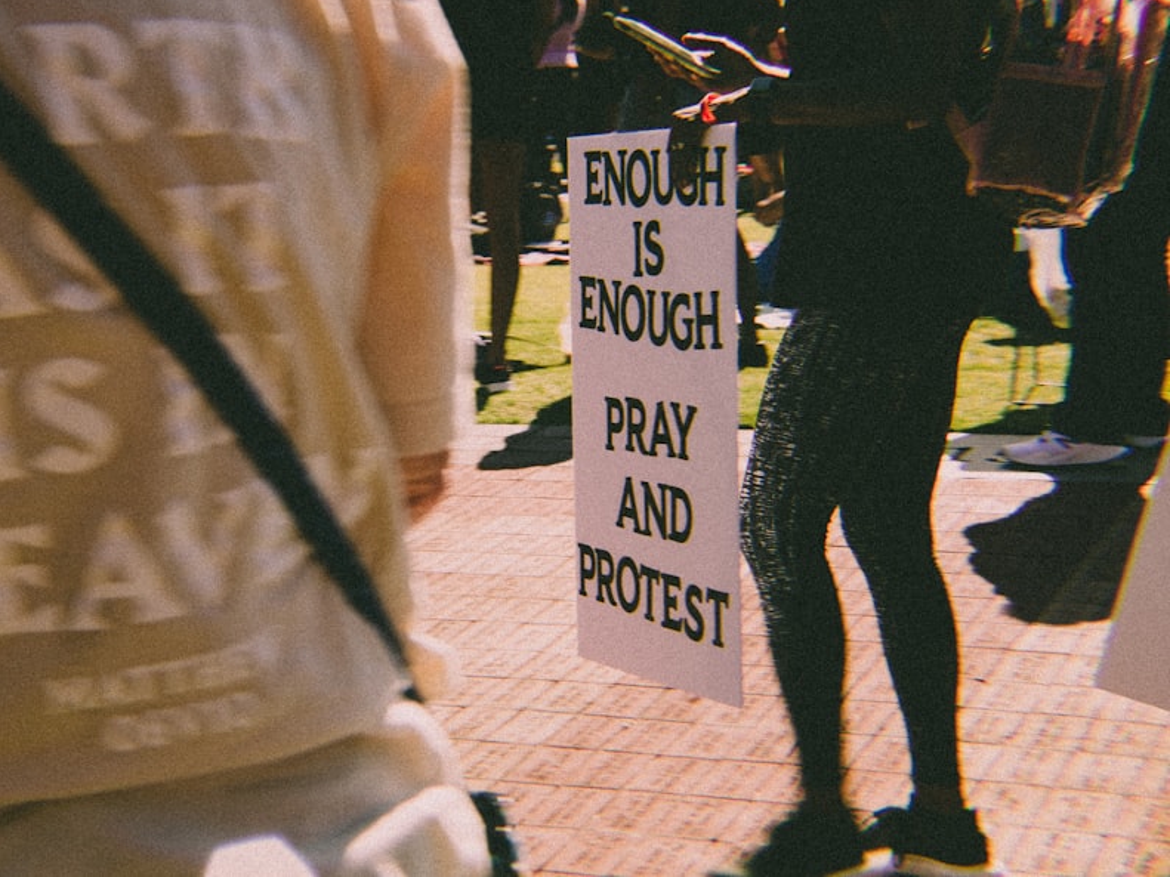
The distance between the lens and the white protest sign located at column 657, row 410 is 341 cm.
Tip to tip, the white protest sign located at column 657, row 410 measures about 75 cm.
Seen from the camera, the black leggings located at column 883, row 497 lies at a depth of 318 cm.
